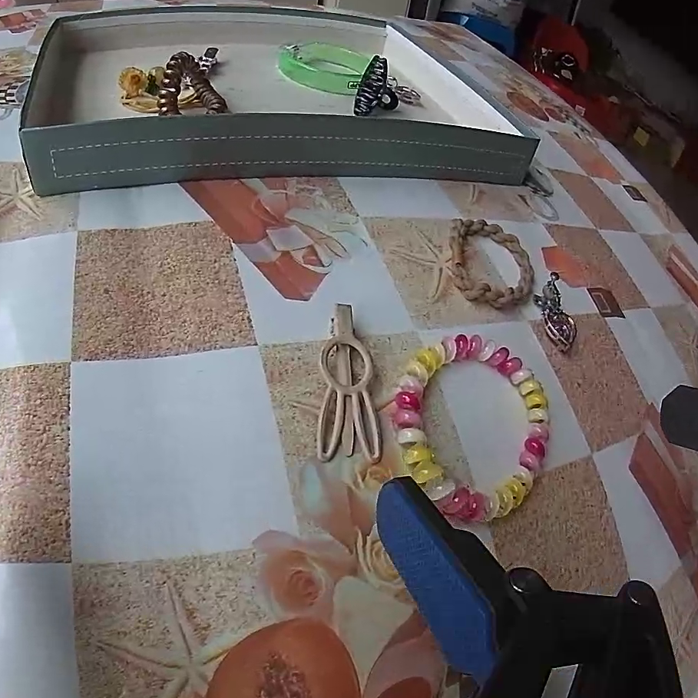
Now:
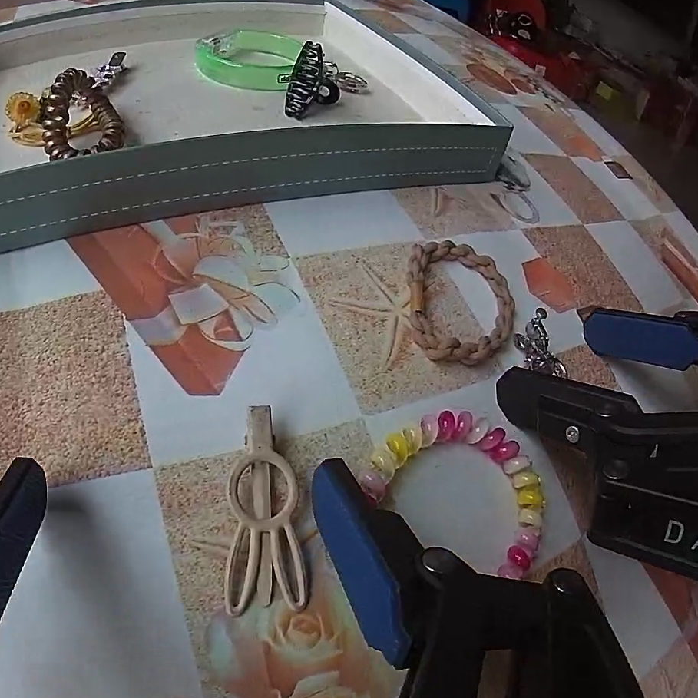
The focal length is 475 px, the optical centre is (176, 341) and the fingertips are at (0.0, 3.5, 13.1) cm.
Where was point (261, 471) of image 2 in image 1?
[344, 351]
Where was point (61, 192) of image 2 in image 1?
[183, 141]
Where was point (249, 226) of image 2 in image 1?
[327, 191]
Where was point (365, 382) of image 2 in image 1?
[417, 307]
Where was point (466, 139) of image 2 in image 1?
[500, 145]
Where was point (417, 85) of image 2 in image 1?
[462, 104]
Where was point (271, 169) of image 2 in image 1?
[347, 148]
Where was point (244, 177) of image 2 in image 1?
[326, 151]
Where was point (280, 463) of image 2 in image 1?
[359, 346]
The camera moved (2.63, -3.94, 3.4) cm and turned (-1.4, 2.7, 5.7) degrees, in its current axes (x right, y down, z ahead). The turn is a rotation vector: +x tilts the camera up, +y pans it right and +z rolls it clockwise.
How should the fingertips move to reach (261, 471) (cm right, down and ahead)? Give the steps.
Match in image 1: (344, 351)
Lens distortion: small
Corrected for the turn = (344, 351) rotated by (1.4, -2.7, -5.7) degrees = (319, 324)
Parallax in y = 324 - 471 = -147 px
Pixels from centre = 324 - 341 = -17 px
Depth = (focal length × move down - pixels from centre × move ahead) / parallax = (475 × (-3.94) - (-17) × 3.4) / (-147) = (-1871.5 - (-57.8)) / (-147) = -1813.7 / (-147) = 12.3 cm
Right of the camera ≈ 2.3 cm
Down from the camera ≈ 3.5 cm
From the fingertips = (right, down, depth) - fingertips = (2.3, 3.5, 12.3) - (0.0, 3.5, 13.1) = (2.3, 0.0, -0.8) cm
Between the fingers? maybe
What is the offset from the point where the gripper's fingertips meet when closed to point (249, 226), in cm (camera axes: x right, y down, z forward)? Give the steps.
Match in image 1: (327, 191)
Lens distortion: too large to triangulate
Estimated depth ≈ 18.0 cm
Right of the camera ≈ 2.9 cm
Down from the camera ≈ -4.5 cm
From the fingertips = (right, down, depth) - fingertips = (2.9, -4.5, 18.0) - (0.0, 3.5, 13.1) = (2.9, -8.0, 4.9) cm
Between the fingers? no
